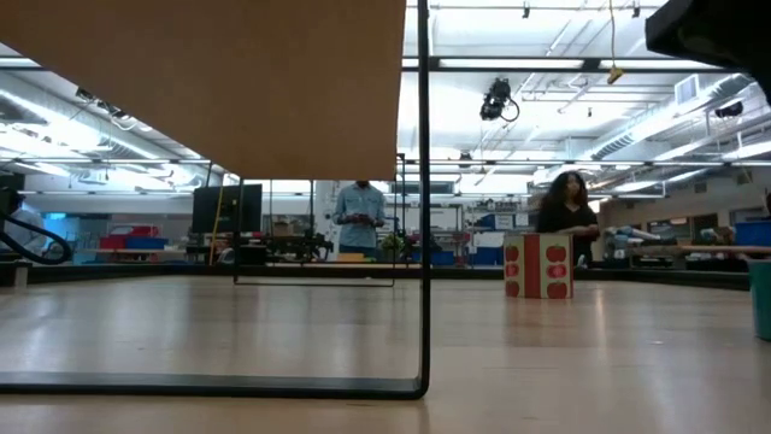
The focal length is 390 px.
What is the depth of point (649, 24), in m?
0.186
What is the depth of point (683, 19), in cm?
16.6
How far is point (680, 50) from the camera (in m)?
0.190
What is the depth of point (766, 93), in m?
0.145
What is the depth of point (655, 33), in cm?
18.1
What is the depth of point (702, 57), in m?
0.188
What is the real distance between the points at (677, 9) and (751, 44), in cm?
3.5
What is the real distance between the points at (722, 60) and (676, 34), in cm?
3.6
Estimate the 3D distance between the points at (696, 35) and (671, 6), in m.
0.022
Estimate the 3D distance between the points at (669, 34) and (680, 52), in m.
0.021
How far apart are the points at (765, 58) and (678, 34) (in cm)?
3.8
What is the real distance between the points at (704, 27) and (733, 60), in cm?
2.9
